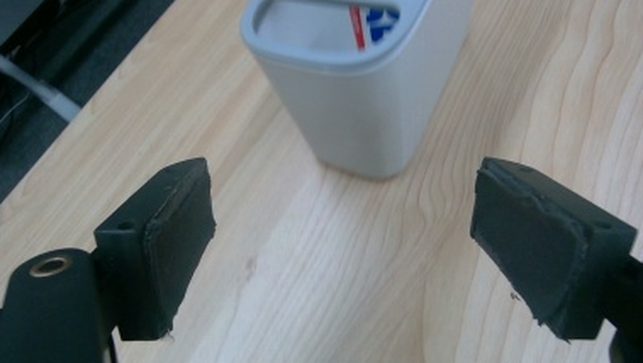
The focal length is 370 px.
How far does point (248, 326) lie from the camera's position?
0.723ft

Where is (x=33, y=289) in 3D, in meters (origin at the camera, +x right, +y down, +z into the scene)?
(-0.048, 0.018, 0.060)

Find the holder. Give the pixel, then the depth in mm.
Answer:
[363, 109], 170 mm

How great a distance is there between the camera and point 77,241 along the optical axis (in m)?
0.280

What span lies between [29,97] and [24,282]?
5.940 ft

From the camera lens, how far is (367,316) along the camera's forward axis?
20.6 cm

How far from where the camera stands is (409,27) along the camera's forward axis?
0.471 feet

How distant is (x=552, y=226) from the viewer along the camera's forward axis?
0.244 ft

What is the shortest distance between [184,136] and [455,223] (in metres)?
0.215

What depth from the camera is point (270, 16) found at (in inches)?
6.70

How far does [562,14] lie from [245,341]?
302 mm

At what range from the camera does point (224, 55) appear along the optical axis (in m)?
0.326

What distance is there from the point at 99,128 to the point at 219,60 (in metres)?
0.125

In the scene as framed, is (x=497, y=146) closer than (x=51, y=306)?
No

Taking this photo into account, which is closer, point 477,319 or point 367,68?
point 367,68

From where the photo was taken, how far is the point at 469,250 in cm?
20.7

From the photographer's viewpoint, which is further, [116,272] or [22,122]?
[22,122]

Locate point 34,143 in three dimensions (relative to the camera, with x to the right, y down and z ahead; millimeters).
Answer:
(-1061, -141, 1335)
